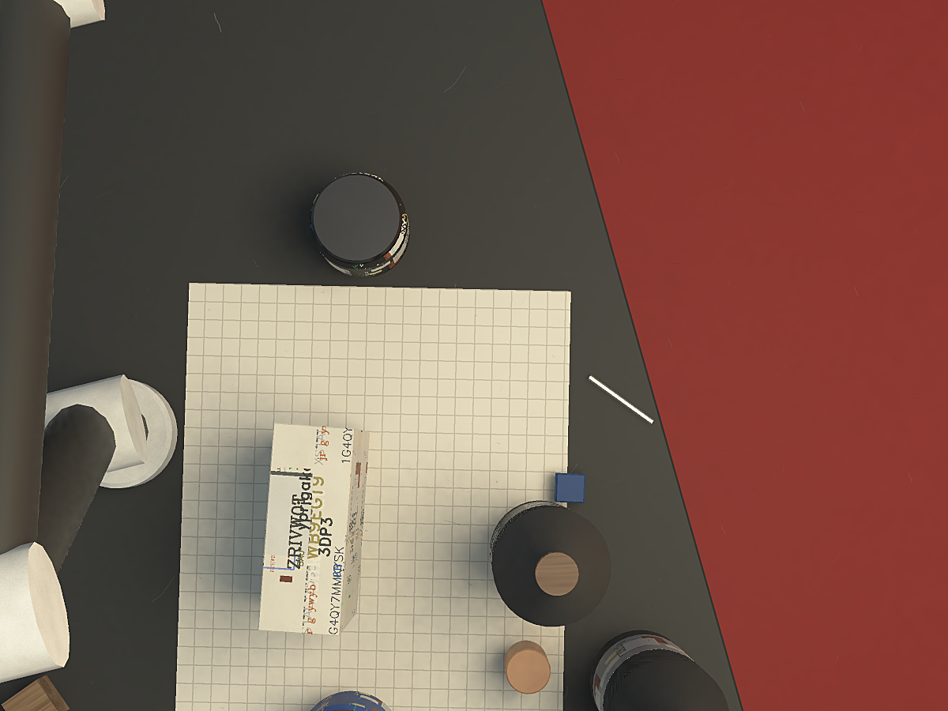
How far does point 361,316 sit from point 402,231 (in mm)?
110

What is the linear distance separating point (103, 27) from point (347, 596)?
559 mm

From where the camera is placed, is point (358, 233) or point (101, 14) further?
point (358, 233)

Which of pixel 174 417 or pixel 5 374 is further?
pixel 174 417

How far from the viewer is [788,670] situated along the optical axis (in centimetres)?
247.2

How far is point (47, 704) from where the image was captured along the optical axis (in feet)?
4.912

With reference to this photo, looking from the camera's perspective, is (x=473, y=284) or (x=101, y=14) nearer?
(x=101, y=14)

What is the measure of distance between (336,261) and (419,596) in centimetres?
30.2

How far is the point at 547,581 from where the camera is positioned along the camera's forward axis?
122.9 cm

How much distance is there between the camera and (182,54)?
1566mm

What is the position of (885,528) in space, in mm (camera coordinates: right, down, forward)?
(578, 244, 2484)

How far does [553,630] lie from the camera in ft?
5.040

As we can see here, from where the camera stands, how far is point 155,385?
60.99 inches

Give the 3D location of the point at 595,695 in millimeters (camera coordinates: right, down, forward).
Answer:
(101, 283, 1470)

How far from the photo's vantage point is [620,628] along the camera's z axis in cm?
153.7

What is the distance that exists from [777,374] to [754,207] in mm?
239

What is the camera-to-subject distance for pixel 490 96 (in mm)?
1564

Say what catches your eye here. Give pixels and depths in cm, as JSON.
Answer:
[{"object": "bottle", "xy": [549, 563], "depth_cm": 123.0}, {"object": "block", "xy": [569, 487], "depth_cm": 151.9}]
